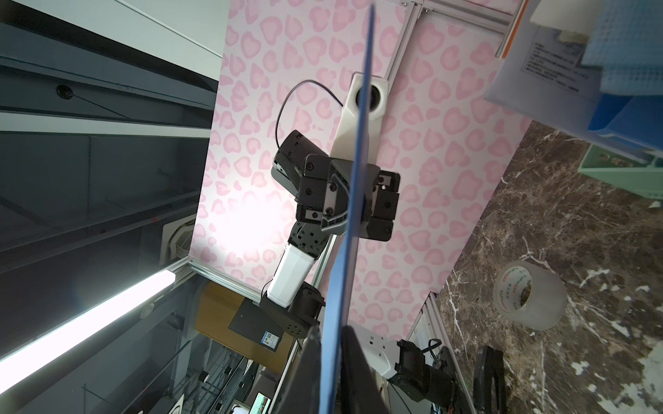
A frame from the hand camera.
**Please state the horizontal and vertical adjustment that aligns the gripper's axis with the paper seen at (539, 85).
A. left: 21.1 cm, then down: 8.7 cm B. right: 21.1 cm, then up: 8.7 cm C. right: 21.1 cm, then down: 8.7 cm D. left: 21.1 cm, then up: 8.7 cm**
B.

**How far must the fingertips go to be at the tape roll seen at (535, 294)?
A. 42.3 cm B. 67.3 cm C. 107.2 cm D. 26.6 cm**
A.

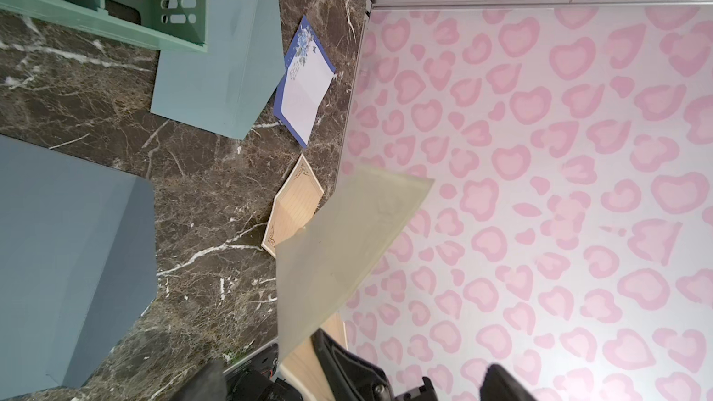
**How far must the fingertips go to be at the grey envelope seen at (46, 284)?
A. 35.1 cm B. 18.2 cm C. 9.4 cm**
A.

